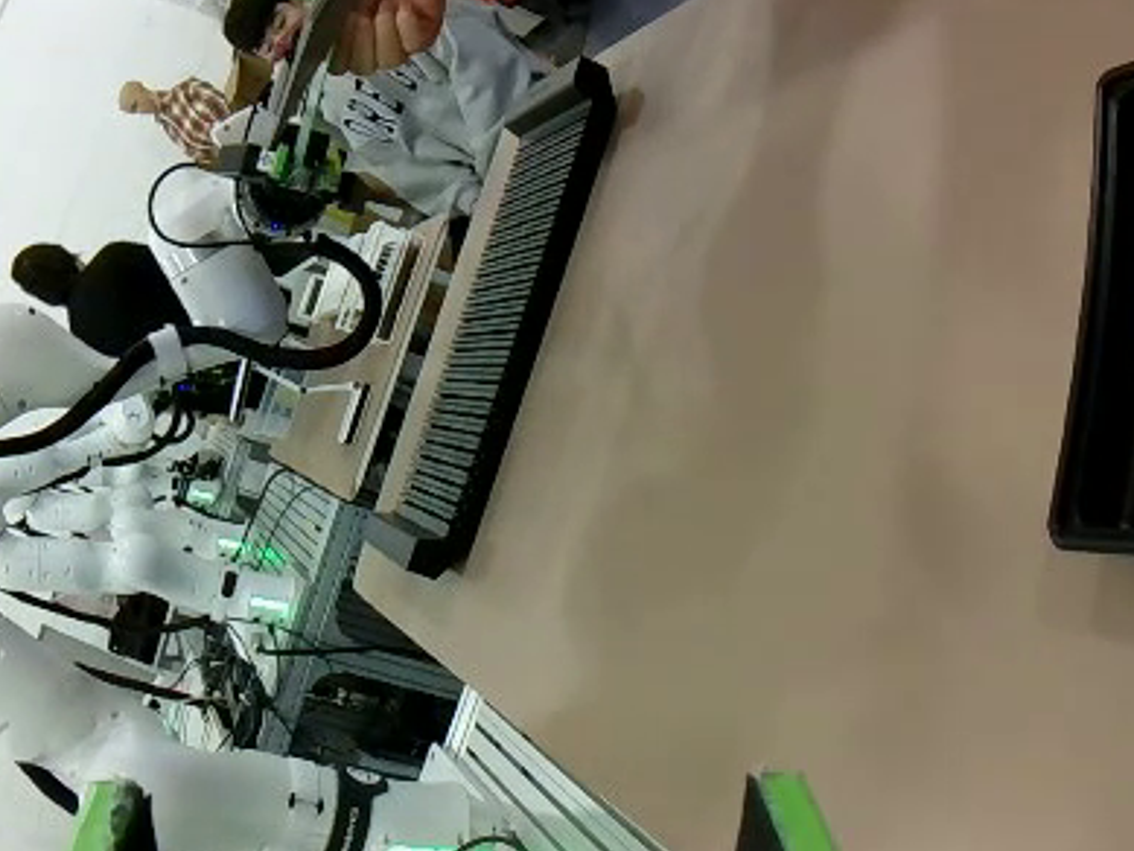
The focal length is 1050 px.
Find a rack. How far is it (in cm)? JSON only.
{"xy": [497, 304], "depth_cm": 96.8}
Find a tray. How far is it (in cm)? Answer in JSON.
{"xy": [1091, 304], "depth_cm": 31.3}
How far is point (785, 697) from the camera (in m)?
0.463
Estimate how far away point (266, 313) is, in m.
1.041
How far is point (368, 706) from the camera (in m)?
2.659
